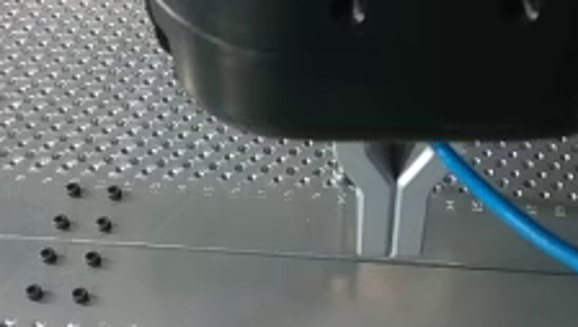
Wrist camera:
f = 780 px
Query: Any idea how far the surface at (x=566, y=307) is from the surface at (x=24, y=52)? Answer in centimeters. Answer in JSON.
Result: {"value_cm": 49.1}
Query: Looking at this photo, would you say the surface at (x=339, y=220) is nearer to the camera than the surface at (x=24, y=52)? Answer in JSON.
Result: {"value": true}
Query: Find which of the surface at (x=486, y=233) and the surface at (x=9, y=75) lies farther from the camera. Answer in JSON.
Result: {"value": "surface at (x=9, y=75)"}
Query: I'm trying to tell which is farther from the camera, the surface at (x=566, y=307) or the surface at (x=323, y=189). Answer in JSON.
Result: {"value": "surface at (x=323, y=189)"}
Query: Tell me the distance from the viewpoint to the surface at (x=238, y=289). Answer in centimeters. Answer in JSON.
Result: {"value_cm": 52.4}
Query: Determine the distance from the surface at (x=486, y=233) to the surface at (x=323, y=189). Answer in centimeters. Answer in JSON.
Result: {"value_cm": 12.3}
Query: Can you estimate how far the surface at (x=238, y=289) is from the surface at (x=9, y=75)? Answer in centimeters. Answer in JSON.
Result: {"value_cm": 29.7}
